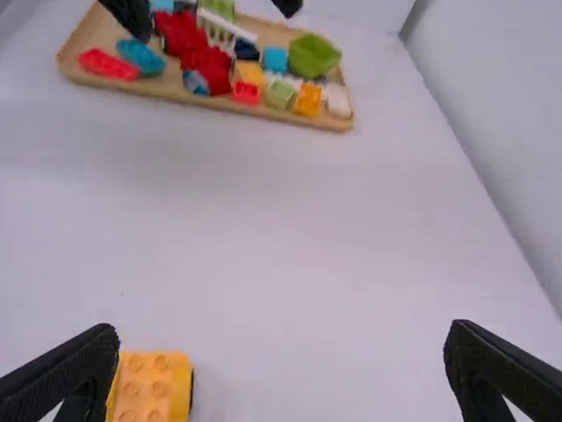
**Question:** Is the gripper's right side, from the camera's view, the side facing the vehicle @ (153, 387)?
**Answer:** No

**Question:** Of the two upright gridlines in a rule-of-thirds overlay, which one, right or left, is closer to the vehicle @ (153, 387)?
**Answer:** Left

